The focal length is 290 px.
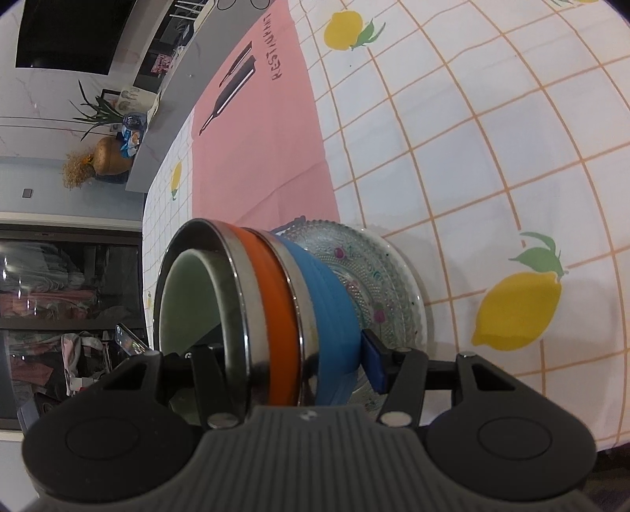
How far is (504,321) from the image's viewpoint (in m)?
0.124

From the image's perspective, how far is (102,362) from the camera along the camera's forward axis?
5.237 feet

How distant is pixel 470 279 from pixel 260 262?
0.108m

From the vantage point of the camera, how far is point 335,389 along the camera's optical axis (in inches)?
4.31

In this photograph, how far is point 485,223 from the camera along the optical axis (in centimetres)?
13.4

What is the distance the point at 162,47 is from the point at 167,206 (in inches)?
57.07

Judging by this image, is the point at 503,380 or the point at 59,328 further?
the point at 59,328

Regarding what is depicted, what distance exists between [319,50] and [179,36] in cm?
159.8

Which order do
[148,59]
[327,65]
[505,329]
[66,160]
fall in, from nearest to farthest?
[505,329]
[327,65]
[148,59]
[66,160]

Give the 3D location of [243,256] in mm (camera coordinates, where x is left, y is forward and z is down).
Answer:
(23, 106, -4)

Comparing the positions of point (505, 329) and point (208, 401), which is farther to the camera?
point (505, 329)

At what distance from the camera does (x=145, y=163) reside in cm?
186.7

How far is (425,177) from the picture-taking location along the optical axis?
0.526ft

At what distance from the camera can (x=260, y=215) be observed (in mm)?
286

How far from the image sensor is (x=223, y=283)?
0.100m

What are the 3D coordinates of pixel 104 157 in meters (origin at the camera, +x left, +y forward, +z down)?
(1.499, 1.700, -0.804)

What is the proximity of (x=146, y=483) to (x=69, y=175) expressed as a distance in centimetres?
258.6
